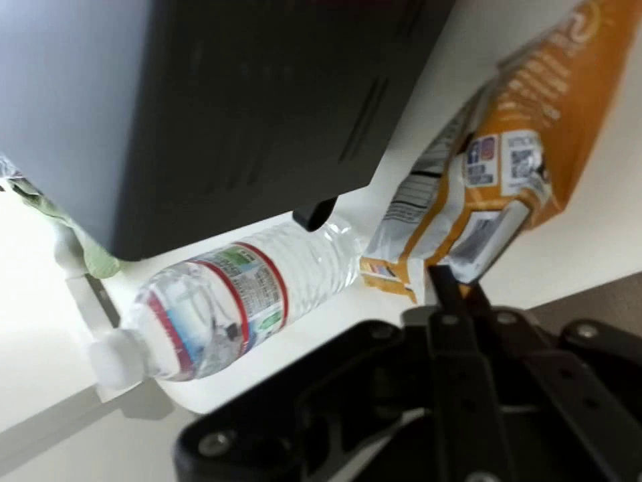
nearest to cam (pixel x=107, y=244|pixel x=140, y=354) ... Pixel x=107, y=244
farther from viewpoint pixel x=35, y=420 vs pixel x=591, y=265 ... Pixel x=35, y=420
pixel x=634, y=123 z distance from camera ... 24.6 cm
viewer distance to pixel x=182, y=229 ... 20.4 cm
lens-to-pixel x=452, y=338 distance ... 11.5 cm
